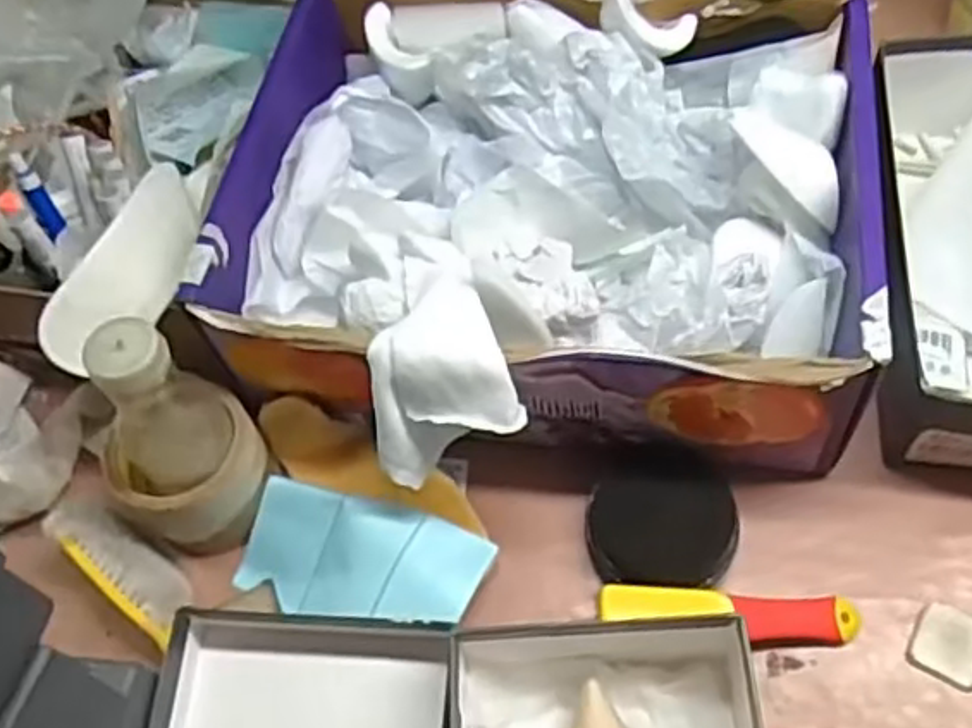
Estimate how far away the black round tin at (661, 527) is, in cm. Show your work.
Endpoints: (583, 523), (740, 523)
Physical span ~ 9.8 cm
Span in pixels = 740 - 583 = 157 px
Focal length ~ 980 px
Depth = focal length * physical span / span in pixels = 980 * 9.8 / 157 = 61.2 cm
